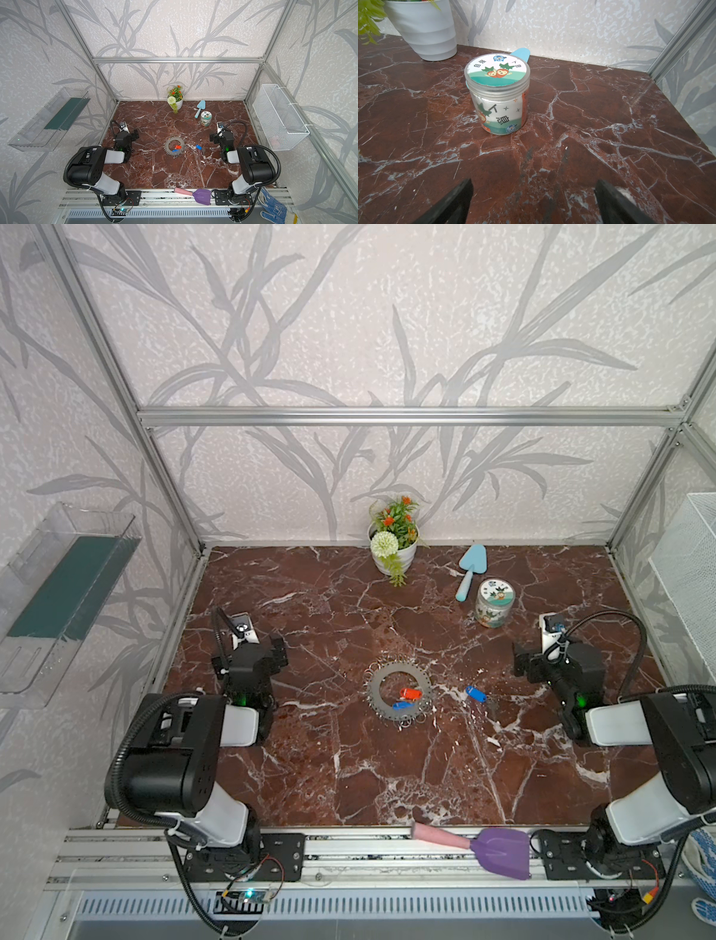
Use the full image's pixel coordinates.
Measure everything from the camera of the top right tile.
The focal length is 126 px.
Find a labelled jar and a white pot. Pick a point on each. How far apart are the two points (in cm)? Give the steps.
Labelled jar: pixel (497, 97), depth ≈ 14.7 cm
White pot: pixel (425, 29), depth ≈ 26.7 cm
Difference in the image plane ≈ 23.8 cm
Depth difference = 26.7 - 14.7 = 12.0 cm
Straight-line distance = √(difference in the image plane² + depth difference²) = √(23.8² + 12.0²) = 26.7 cm
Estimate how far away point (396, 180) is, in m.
0.152
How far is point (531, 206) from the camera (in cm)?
14.6
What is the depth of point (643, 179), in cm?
17.4
